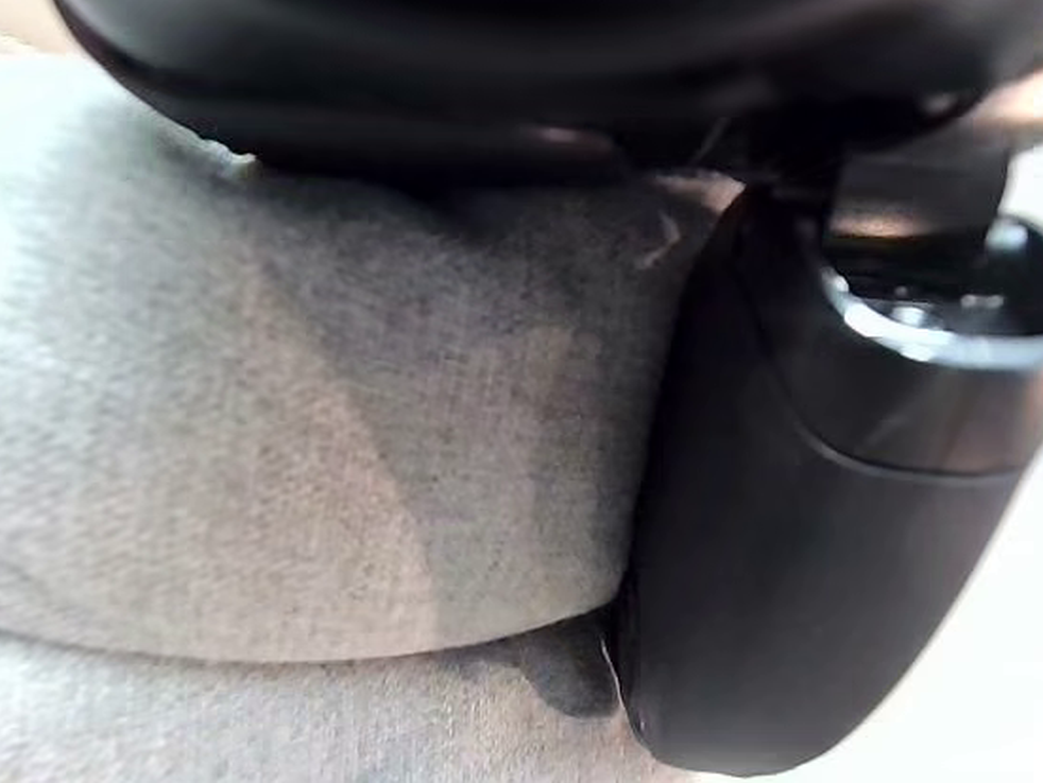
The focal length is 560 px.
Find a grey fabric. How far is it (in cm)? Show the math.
Location: (271, 415)
Edges: (240, 660), (330, 180)
Apparent size = √((330 − 240)² + (660 − 180)²) = 488 px
Real size ≈ 5.8 cm
Depth = focal length × real size / apparent size = 560 × 5.8 / 488 = 6.7 cm
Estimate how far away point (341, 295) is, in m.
0.06
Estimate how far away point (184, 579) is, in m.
0.06
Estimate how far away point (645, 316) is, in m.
0.07
